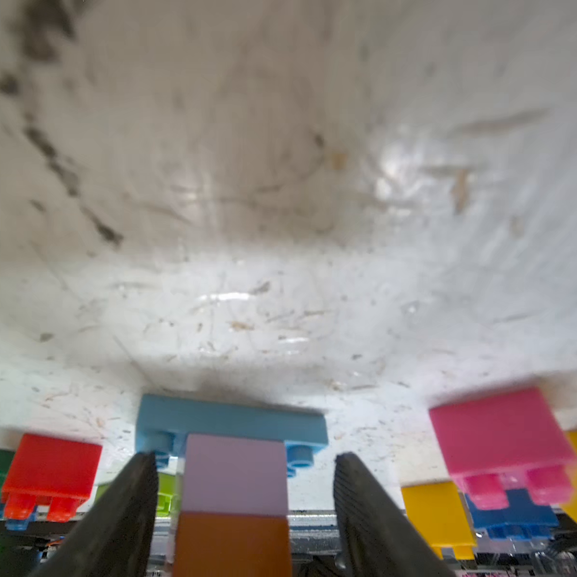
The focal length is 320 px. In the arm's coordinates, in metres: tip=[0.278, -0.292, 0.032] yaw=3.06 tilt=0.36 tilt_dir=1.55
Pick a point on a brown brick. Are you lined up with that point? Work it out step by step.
Brown brick: pixel (232, 544)
Going straight down, the gripper lands at: (245, 470)
Error right in the image ≈ -0.005 m
Error up in the image ≈ -0.002 m
Image right, in the arm's axes = (cos(yaw), sin(yaw)) = (cos(3.06), sin(3.06)) = (-0.997, 0.082)
Image up, in the arm's axes = (-sin(yaw), cos(yaw)) = (-0.082, -0.997)
Move = error right × image right + error up × image up = -0.005 × (-0.997, 0.082) + (-0.002) × (-0.082, -0.997) = (0.005, 0.002) m
Target = tip + move = (0.278, -0.292) + (0.005, 0.002) = (0.283, -0.290) m
Length of the move = √(0.005² + 0.002²) = 0.005 m
Lined up (within 0.02 m)? 0.005 < 0.02, so yes
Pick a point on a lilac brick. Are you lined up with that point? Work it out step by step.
Lilac brick: pixel (235, 471)
Going straight down, the gripper lands at: (245, 470)
Error right in the image ≈ -0.004 m
Error up in the image ≈ 0.000 m
Image right, in the arm's axes = (cos(yaw), sin(yaw)) = (cos(3.06), sin(3.06)) = (-0.997, 0.082)
Image up, in the arm's axes = (-sin(yaw), cos(yaw)) = (-0.082, -0.997)
Move = error right × image right + error up × image up = -0.004 × (-0.997, 0.082) + 0.000 × (-0.082, -0.997) = (0.004, 0.000) m
Target = tip + move = (0.278, -0.292) + (0.004, 0.000) = (0.282, -0.292) m
Length of the move = √(0.004² + 0.000²) = 0.004 m
Lined up (within 0.02 m)? 0.004 < 0.02, so yes
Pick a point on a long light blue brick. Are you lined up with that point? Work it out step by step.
Long light blue brick: pixel (230, 417)
Going straight down, the gripper lands at: (245, 470)
Error right in the image ≈ -0.005 m
Error up in the image ≈ 0.003 m
Image right, in the arm's axes = (cos(yaw), sin(yaw)) = (cos(3.06), sin(3.06)) = (-0.997, 0.082)
Image up, in the arm's axes = (-sin(yaw), cos(yaw)) = (-0.082, -0.997)
Move = error right × image right + error up × image up = -0.005 × (-0.997, 0.082) + 0.003 × (-0.082, -0.997) = (0.005, -0.003) m
Target = tip + move = (0.278, -0.292) + (0.005, -0.003) = (0.283, -0.295) m
Length of the move = √(0.005² + (-0.003)²) = 0.006 m
Lined up (within 0.02 m)? 0.006 < 0.02, so yes
